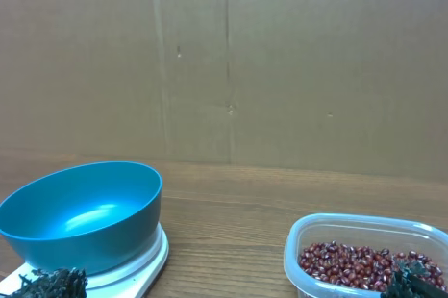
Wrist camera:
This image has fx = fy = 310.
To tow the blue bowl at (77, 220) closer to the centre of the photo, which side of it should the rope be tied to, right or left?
right
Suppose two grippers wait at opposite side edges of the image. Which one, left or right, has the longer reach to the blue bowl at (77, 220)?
right
